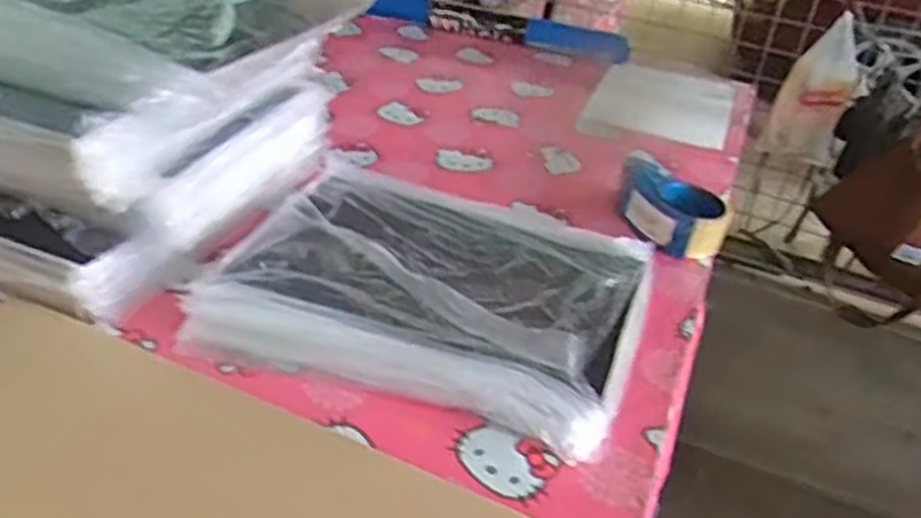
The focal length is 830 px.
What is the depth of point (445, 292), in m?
0.788
